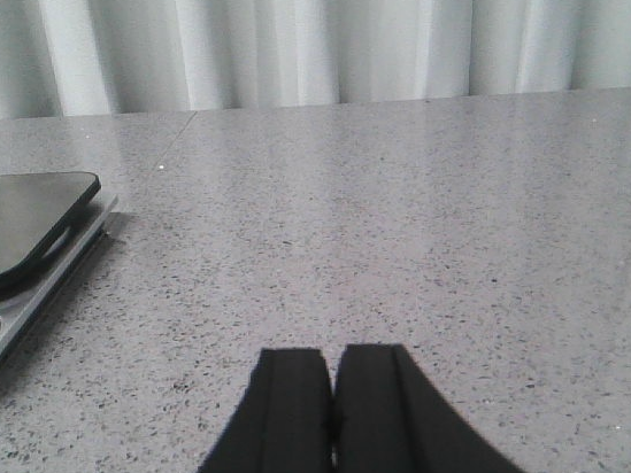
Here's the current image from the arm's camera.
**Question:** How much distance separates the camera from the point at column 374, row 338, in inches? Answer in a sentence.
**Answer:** The point at column 374, row 338 lies at roughly 10.4 in from the camera.

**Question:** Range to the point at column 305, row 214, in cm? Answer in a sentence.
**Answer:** The point at column 305, row 214 sits 39.2 cm from the camera.

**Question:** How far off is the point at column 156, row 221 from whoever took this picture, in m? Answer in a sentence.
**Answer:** The z-distance from the camera to the point at column 156, row 221 is 0.394 m.

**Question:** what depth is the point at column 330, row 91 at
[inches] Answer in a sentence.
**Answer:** The distance from the camera to the point at column 330, row 91 is 26.6 in.

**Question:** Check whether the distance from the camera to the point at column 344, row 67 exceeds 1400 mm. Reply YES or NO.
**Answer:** NO

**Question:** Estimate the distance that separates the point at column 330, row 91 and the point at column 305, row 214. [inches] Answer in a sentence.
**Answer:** The vector from the point at column 330, row 91 to the point at column 305, row 214 has a length of 12.9 in.

